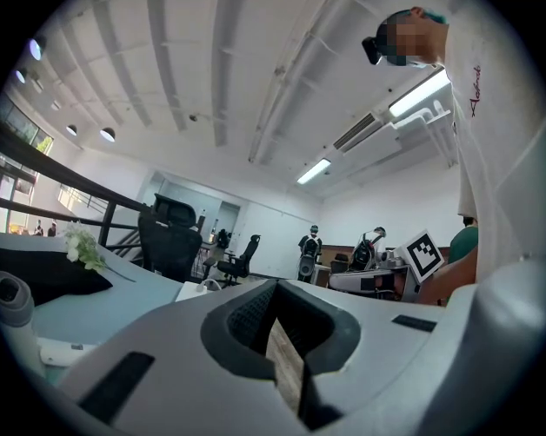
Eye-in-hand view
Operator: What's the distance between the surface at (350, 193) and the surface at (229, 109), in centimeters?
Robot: 400.3
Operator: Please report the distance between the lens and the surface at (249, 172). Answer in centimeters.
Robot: 404.2
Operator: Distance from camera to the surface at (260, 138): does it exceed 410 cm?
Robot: No
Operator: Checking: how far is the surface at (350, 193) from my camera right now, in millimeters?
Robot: 3528
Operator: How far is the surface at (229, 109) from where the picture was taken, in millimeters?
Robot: 2489
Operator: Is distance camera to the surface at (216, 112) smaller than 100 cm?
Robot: No
